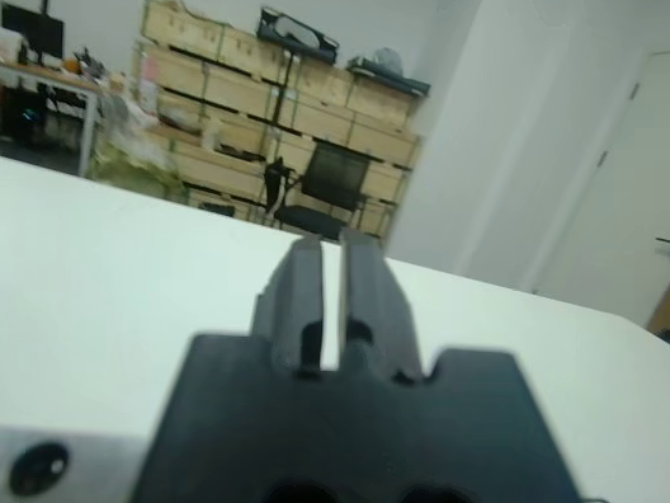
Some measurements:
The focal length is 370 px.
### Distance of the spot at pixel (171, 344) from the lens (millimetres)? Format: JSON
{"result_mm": 298}

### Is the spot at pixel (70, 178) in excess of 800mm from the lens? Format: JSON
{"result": false}

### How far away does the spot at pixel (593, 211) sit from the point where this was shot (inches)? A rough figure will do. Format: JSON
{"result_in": 117}

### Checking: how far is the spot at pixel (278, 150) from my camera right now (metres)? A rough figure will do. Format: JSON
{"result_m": 3.49}

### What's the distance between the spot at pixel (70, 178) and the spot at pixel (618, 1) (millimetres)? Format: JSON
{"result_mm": 3844}

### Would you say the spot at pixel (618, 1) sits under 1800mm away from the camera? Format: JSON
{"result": false}

